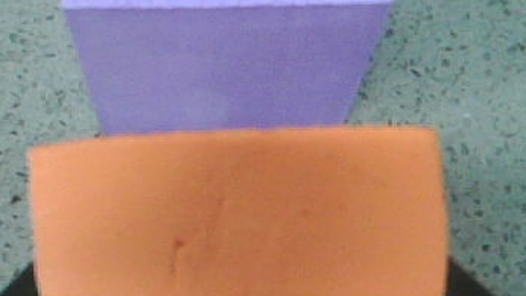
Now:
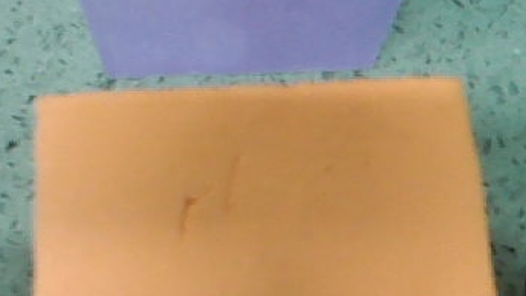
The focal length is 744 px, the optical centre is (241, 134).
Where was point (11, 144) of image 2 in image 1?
[15, 198]
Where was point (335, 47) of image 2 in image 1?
[307, 113]
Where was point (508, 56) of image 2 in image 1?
[460, 121]
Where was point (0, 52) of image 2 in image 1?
[7, 115]
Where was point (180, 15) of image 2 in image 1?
[171, 87]
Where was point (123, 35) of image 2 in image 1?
[120, 103]
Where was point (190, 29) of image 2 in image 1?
[180, 98]
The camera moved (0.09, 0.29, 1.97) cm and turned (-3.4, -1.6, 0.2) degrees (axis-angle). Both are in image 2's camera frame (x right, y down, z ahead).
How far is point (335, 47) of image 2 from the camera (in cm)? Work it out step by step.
Same point in image 1: (307, 113)
Lens distortion: small
Without the rotation = (307, 113) rotated by (3.4, 1.6, -0.2) degrees = (328, 68)
Disparity in y = 68 - 47 = 21 px
Pixels from centre = 68 - 134 = -66 px
Depth = (focal length * move down - pixels from centre * move ahead) / disparity = (744 * 0.29 - (-66) * 1.97) / 21 = (215.76 - (-130.02)) / 21 = 345.78 / 21 = 16.5 cm
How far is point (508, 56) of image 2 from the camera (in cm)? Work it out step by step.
Same point in image 1: (460, 121)
Lens distortion: small
Without the rotation = (460, 121) rotated by (3.4, 1.6, -0.2) degrees = (483, 76)
Disparity in x = 483 - 508 = -25 px
Pixels from centre = 483 - 241 = 242 px
Depth = (focal length * move right - pixels from centre * move ahead) / disparity = (744 * 0.09 - 242 * 1.97) / (-25) = (66.96 - 476.74) / (-25) = -409.78 / (-25) = 16.4 cm
